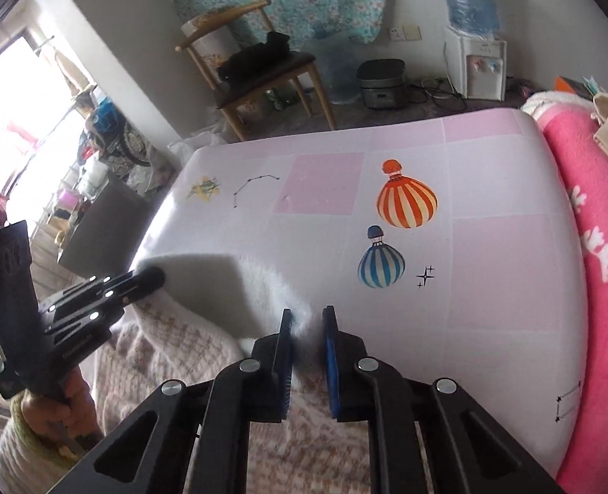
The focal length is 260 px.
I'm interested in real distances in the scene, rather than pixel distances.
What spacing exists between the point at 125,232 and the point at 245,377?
144.6 cm

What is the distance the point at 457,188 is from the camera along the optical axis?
8.37 inches

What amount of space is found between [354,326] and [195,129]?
147.3 centimetres

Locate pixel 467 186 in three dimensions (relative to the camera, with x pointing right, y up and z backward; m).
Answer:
(0.158, 0.060, -0.207)

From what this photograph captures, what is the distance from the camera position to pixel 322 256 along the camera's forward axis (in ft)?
0.807

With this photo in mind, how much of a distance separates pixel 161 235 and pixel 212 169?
13.6 centimetres

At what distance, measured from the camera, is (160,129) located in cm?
117.7

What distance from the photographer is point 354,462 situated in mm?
122

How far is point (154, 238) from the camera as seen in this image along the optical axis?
14.66 inches

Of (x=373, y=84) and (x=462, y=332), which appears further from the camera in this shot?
(x=373, y=84)

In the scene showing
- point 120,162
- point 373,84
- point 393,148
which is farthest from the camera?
point 120,162

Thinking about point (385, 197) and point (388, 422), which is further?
point (385, 197)

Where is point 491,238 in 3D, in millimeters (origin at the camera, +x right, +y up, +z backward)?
(158, 8, -175)

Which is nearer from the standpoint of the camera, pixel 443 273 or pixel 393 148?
pixel 443 273

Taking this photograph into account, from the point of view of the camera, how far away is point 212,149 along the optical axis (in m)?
0.429

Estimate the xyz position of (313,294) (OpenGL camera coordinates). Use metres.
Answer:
(0.009, -0.043, -0.228)

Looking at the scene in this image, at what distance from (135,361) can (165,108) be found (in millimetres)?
1339

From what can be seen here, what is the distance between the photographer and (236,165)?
0.375 meters

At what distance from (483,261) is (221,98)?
0.965 metres

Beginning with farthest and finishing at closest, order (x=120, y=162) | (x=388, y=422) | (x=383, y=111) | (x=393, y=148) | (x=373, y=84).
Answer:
(x=120, y=162) > (x=383, y=111) > (x=373, y=84) > (x=393, y=148) > (x=388, y=422)

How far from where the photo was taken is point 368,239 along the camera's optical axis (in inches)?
9.28

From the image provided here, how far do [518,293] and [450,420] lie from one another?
15.6 cm

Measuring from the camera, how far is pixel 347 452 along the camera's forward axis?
5.00 inches
